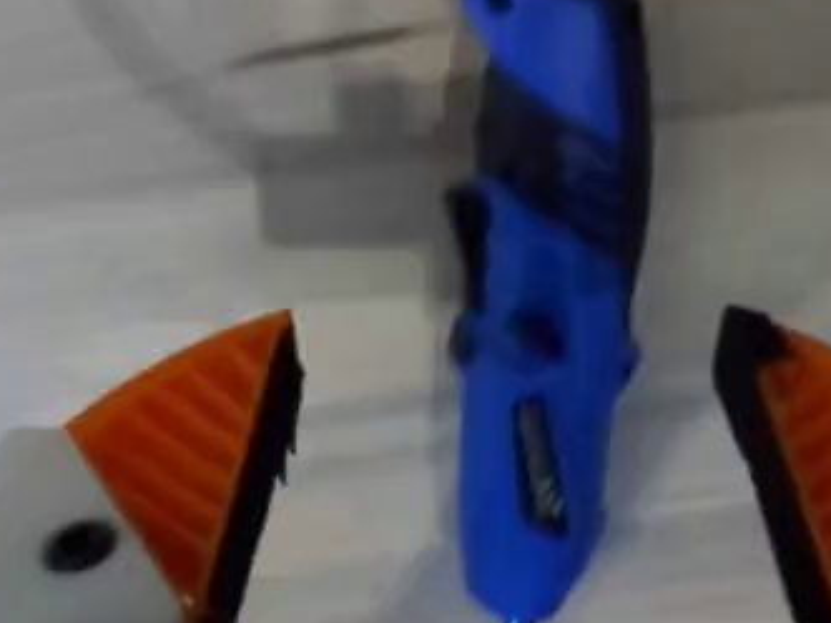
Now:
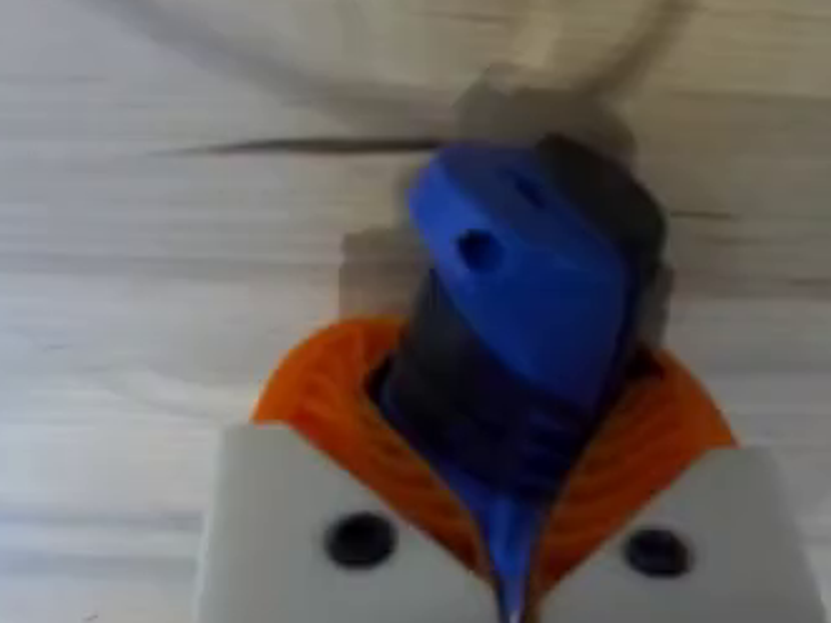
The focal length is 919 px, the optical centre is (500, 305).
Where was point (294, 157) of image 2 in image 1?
[281, 71]
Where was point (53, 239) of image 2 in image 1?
[112, 174]
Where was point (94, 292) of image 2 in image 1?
[144, 216]
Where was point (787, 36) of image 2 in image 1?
out of view
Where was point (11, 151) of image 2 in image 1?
[79, 103]
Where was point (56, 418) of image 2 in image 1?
[120, 344]
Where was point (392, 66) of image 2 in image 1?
out of view
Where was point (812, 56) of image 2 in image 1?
out of view
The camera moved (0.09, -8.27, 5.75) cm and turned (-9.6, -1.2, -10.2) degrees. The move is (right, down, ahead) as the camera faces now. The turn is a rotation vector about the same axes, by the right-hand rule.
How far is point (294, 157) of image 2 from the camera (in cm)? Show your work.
In image 1: (281, 71)
Lens distortion: small
Without the rotation = (281, 71) rotated by (9.6, 1.2, 10.2) degrees = (350, -136)
Parallax in y = -136 - 157 = -293 px
Pixels from centre = -136 - 305 = -441 px
Depth = (focal length * move down - pixels from centre * move ahead) / parallax = (919 * (-8.27) - (-441) * 5.75) / (-293) = (-7600.13 - (-2535.75)) / (-293) = -5064.38 / (-293) = 17.3 cm
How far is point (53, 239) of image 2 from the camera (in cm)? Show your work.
In image 1: (112, 174)
Lens distortion: small
Without the rotation = (112, 174) rotated by (9.6, 1.2, 10.2) degrees = (162, -55)
Parallax in y = -55 - 239 = -294 px
Pixels from centre = -55 - 305 = -360 px
Depth = (focal length * move down - pixels from centre * move ahead) / parallax = (919 * (-8.27) - (-360) * 5.75) / (-294) = (-7600.13 - (-2070)) / (-294) = -5530.13 / (-294) = 18.8 cm
